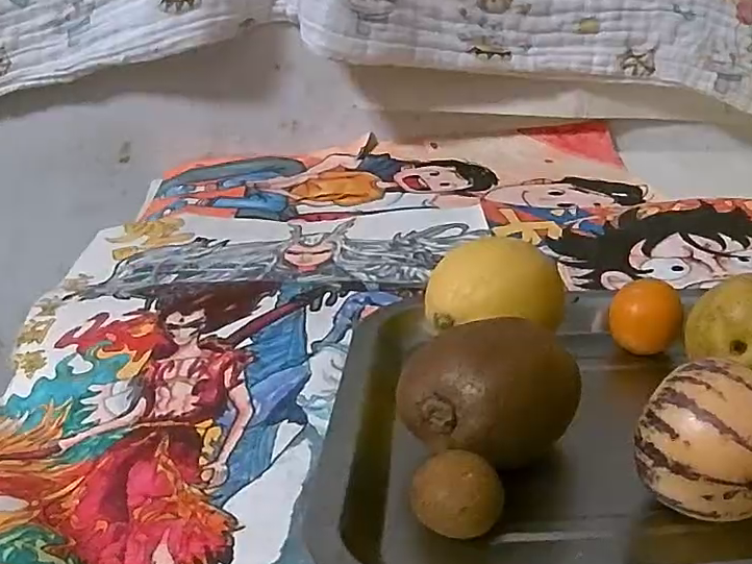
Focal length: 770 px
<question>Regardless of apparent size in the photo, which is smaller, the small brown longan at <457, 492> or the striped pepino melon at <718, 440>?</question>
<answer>small brown longan</answer>
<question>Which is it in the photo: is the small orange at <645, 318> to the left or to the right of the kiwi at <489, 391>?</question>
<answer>right</answer>
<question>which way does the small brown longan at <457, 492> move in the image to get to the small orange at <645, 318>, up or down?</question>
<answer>up</answer>
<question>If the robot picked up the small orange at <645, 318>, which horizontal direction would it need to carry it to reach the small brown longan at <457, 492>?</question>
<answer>left</answer>
